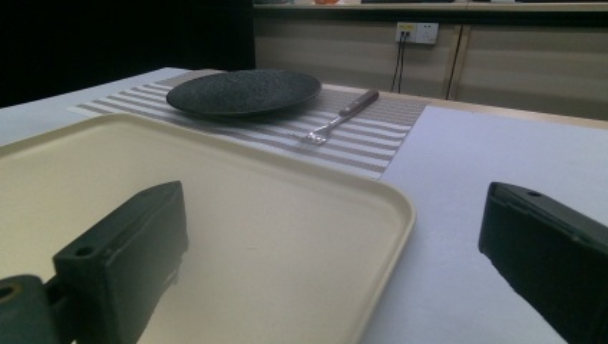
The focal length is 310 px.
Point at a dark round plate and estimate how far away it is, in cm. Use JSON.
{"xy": [240, 93], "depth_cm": 45.4}
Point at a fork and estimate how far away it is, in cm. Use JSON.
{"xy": [317, 136], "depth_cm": 33.2}
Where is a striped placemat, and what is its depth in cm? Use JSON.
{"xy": [362, 146], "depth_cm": 31.0}
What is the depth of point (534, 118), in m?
0.419
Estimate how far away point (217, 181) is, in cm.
25.7
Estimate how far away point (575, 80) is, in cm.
119.2
